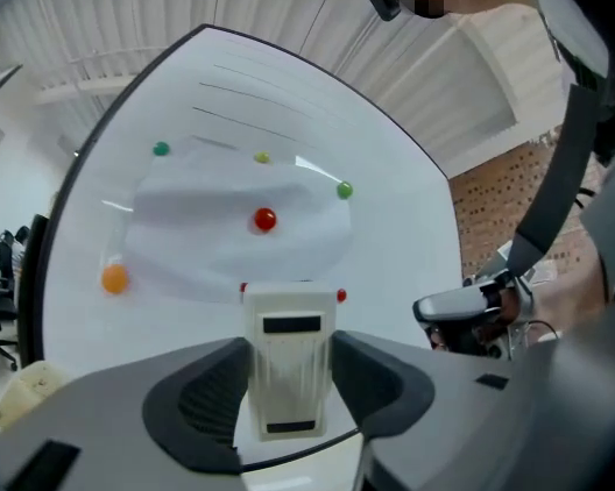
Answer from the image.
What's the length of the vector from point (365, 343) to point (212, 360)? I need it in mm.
67 mm
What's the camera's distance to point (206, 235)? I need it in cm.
18.8 cm
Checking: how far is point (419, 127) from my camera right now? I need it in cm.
172.2 cm
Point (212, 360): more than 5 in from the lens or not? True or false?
false
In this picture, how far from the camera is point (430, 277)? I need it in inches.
19.1 in
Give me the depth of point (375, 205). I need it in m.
0.377 m
